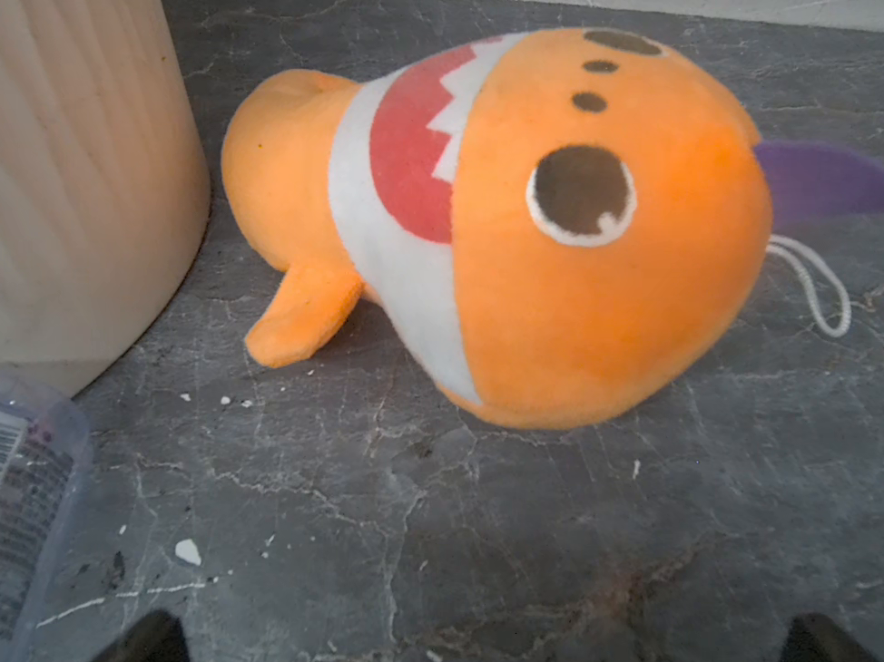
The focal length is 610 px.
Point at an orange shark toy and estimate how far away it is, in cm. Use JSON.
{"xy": [529, 189], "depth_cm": 13.9}
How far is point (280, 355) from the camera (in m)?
0.187
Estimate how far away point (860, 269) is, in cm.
25.1
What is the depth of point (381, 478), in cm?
18.9
